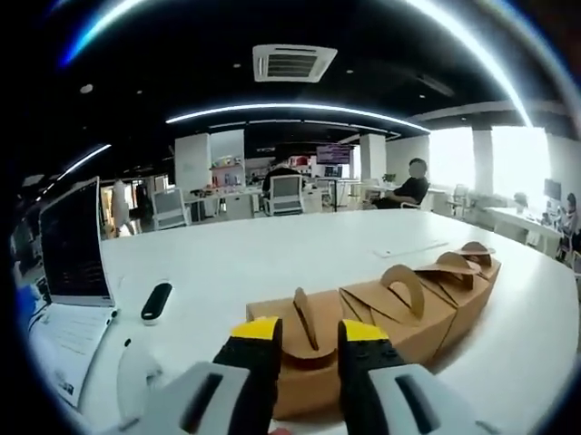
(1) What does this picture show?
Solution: It shows a gripper in front of a row of brown handled cardboard boxes on a white table in an open-plan office.
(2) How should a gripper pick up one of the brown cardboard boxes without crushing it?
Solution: Grip it gently by the raised cardboard handle on top and lift it straight up.
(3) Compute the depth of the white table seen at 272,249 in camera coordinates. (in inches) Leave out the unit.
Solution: 21.3
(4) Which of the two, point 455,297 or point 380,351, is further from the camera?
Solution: point 455,297
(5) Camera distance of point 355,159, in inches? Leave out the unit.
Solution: 225.4
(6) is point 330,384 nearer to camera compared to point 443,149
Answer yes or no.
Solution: Yes
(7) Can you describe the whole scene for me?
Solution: A gripper with yellow-tipped fingers reaches toward a row of brown cardboard boxes with handles on a white table, with a laptop and a small black object off to the left. Behind the table is an open office with desks, chairs, a seated person in dark clothes and bright windows. The ceiling is dark, with long strips of white light.
